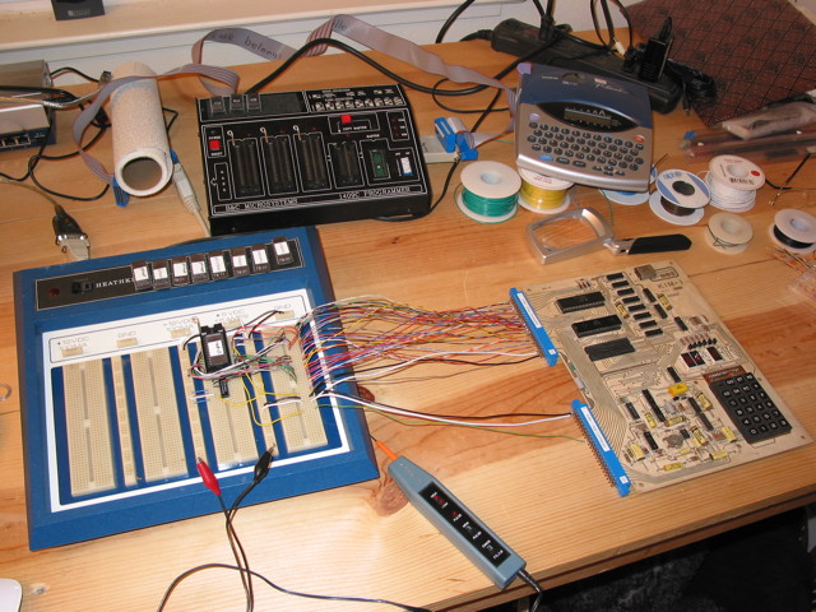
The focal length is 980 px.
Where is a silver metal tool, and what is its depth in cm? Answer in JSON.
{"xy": [597, 239], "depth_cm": 100.2}
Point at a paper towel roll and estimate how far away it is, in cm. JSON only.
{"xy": [139, 133], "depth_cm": 93.9}
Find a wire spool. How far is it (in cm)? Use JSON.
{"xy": [733, 182], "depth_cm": 103.4}
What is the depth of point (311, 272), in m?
0.916
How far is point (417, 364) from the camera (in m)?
0.907
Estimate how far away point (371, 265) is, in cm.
96.9
